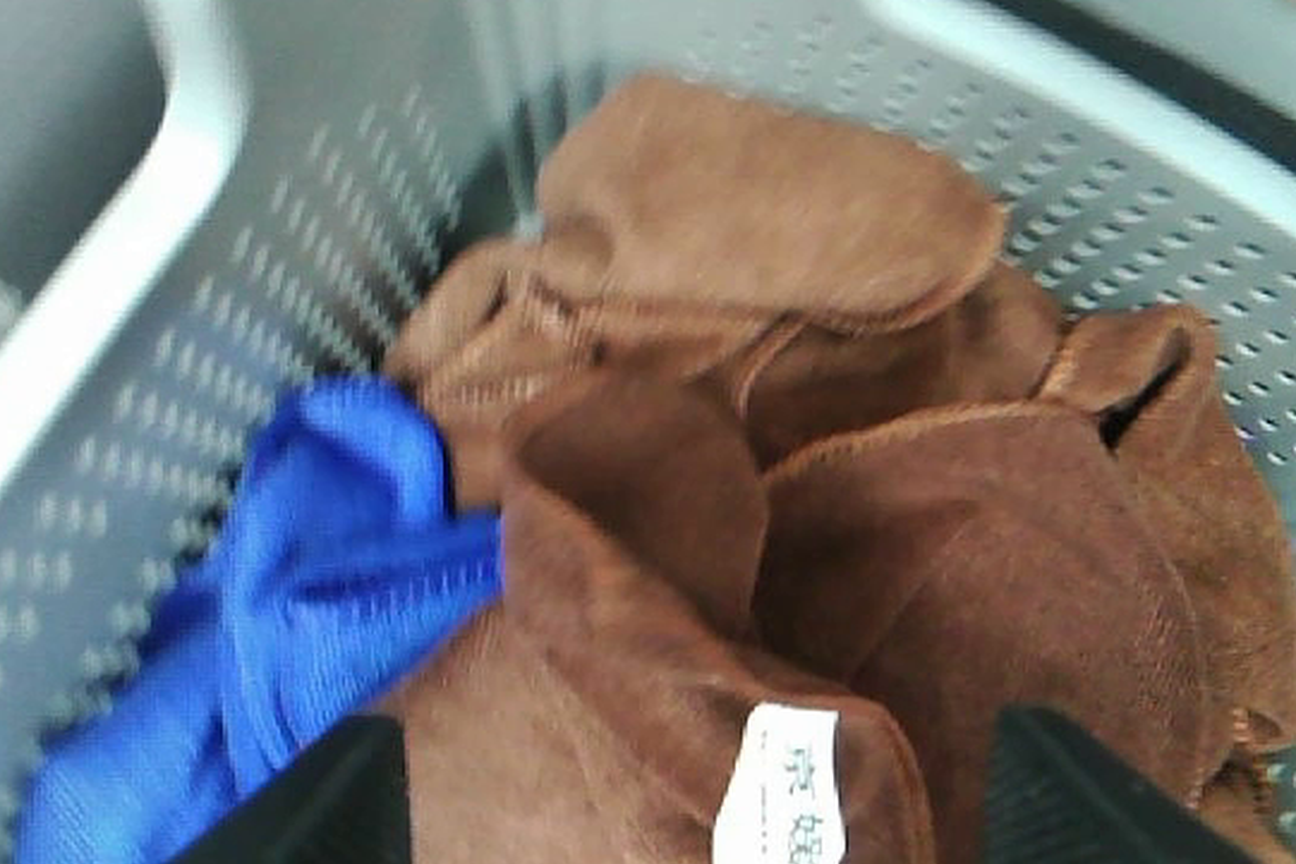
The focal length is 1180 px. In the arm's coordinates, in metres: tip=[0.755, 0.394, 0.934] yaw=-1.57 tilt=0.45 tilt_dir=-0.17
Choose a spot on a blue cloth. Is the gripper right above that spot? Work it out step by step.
Blue cloth: pixel (343, 568)
Going straight down, the gripper lands at: (641, 706)
Error right in the picture ≈ -0.057 m
Error up in the picture ≈ 0.023 m
Picture right, in the arm's axes = (cos(yaw), sin(yaw)) = (cos(-1.57), sin(-1.57)) = (0.001, -1.000)
Picture up, in the arm's axes = (-sin(yaw), cos(yaw)) = (1.000, 0.001)
Move = error right × picture right + error up × picture up = -0.057 × (0.001, -1.000) + 0.023 × (1.000, 0.001) = (0.023, 0.057) m
Goal = tip + move = (0.755, 0.394) + (0.023, 0.057) = (0.778, 0.451) m
Distance to move = √(0.023² + 0.057²) = 0.061 m
Lined up (within 0.02 m)? 0.061 ≥ 0.02, so no
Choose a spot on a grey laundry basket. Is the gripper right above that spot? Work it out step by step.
Grey laundry basket: pixel (365, 118)
Going straight down, the gripper lands at: (641, 706)
Error right in the picture ≈ -0.050 m
Error up in the picture ≈ 0.100 m
Picture right, in the arm's axes = (cos(yaw), sin(yaw)) = (cos(-1.57), sin(-1.57)) = (0.001, -1.000)
Picture up, in the arm's axes = (-sin(yaw), cos(yaw)) = (1.000, 0.001)
Move = error right × picture right + error up × picture up = -0.050 × (0.001, -1.000) + 0.100 × (1.000, 0.001) = (0.100, 0.050) m
Goal = tip + move = (0.755, 0.394) + (0.100, 0.050) = (0.855, 0.444) m
Distance to move = √(0.100² + 0.050²) = 0.112 m
Lined up (within 0.02 m)? 0.112 ≥ 0.02, so no
